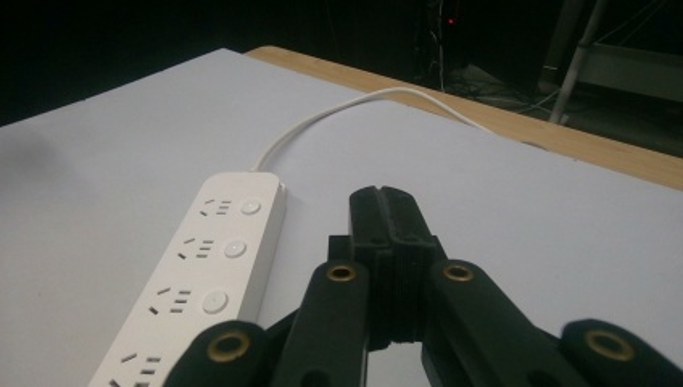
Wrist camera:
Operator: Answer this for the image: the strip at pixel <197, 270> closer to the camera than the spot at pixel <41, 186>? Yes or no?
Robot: yes
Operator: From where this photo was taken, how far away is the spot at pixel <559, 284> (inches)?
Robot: 10.0 in
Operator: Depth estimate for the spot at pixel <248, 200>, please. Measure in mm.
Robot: 285 mm
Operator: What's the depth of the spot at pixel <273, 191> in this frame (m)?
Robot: 0.296 m
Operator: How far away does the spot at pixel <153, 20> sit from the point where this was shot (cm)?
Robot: 97.0 cm
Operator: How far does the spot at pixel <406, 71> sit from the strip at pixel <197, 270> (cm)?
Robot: 177.4 cm
